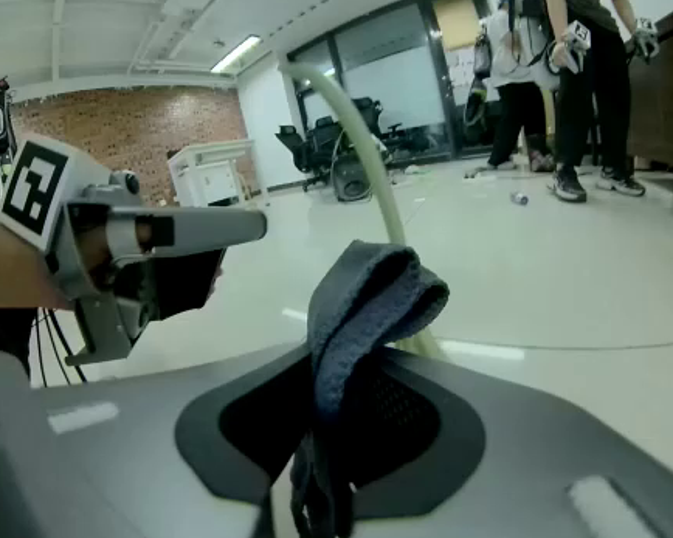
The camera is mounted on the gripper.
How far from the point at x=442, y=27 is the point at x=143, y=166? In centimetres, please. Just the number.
477

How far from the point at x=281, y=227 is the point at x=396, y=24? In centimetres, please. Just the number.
359

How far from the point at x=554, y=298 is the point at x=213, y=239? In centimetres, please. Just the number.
51

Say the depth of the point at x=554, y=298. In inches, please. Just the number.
13

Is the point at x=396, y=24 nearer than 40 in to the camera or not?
No.

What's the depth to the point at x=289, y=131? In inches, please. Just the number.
114

